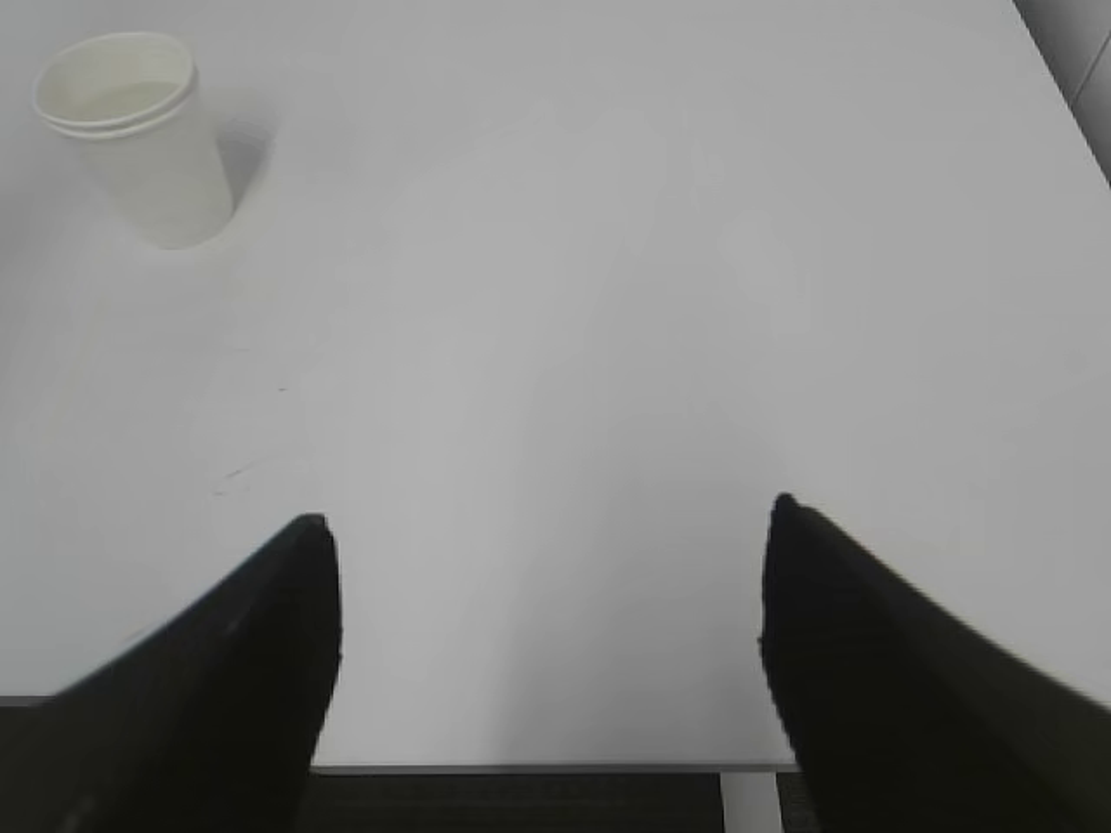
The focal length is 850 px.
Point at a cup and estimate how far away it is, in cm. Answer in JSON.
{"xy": [117, 94], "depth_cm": 41.2}
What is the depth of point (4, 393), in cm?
40.0
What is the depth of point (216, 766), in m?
0.080
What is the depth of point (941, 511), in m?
0.357
